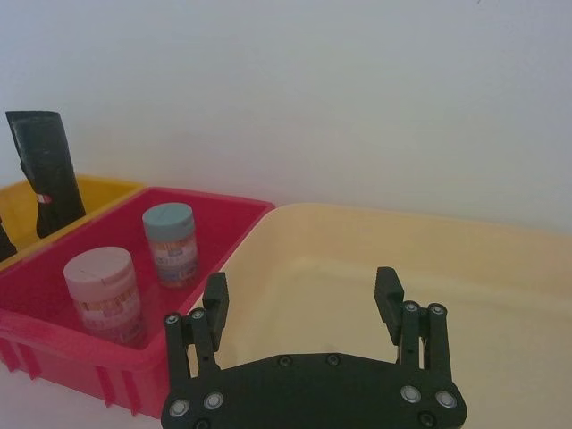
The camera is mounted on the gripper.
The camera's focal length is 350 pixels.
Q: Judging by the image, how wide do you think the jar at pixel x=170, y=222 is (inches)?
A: 1.7
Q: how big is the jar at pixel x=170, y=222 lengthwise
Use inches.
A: 3.5
